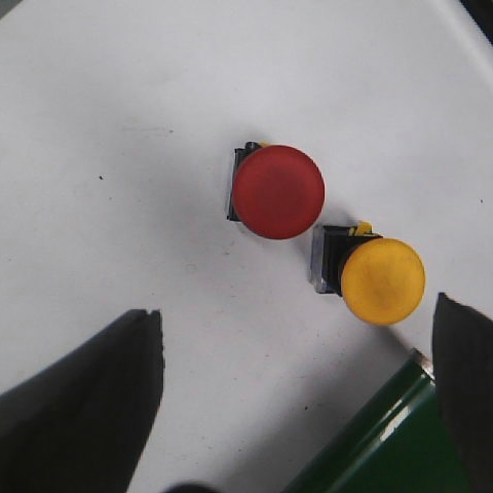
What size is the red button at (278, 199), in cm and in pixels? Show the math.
Physical span ≈ 3.8 cm
Edges: (278, 145), (278, 238)
Span in the image = 238 − 145 = 93 px
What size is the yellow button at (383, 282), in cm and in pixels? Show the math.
Physical span ≈ 3.8 cm
Edges: (383, 238), (383, 325)
Span in the image = 325 − 238 = 87 px
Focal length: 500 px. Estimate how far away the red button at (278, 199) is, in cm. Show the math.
Distance = focal length × physical span / span in the image = 500 × 3.8 / 93 = 20.4 cm
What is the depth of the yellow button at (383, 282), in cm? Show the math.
Distance = focal length × physical span / span in the image = 500 × 3.8 / 87 = 21.8 cm
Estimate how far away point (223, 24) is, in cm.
26.4
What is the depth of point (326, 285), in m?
0.264
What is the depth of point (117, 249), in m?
0.262
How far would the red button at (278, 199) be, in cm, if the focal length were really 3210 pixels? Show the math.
Distance = focal length × physical span / span in the image = 3210 × 3.8 / 93 = 131.2 cm
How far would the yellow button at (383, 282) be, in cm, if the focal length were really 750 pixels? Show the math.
Distance = focal length × physical span / span in the image = 750 × 3.8 / 87 = 32.8 cm
